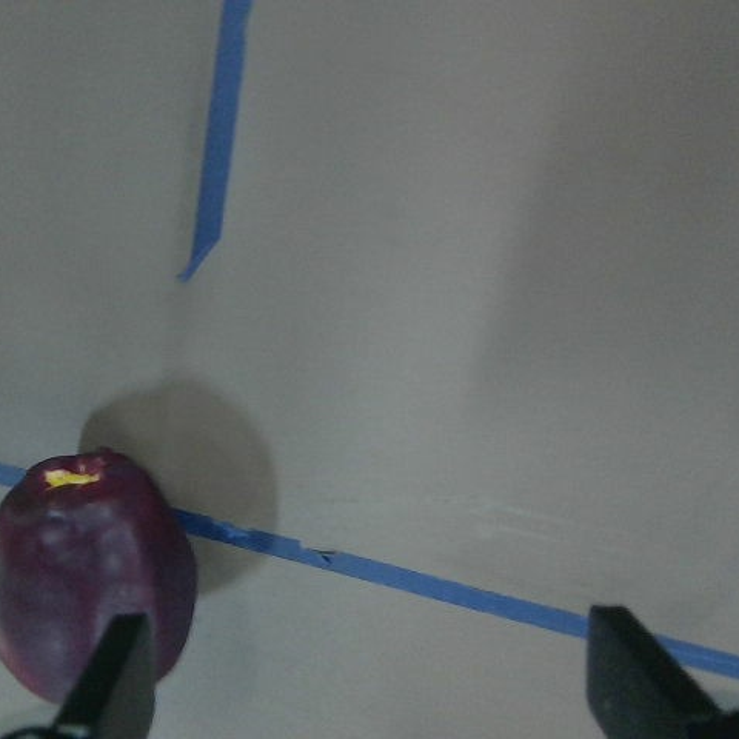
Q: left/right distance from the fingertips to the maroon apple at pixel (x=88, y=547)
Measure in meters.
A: left 0.092 meters
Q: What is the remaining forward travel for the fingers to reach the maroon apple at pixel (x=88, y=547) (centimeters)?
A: 9.0 centimeters
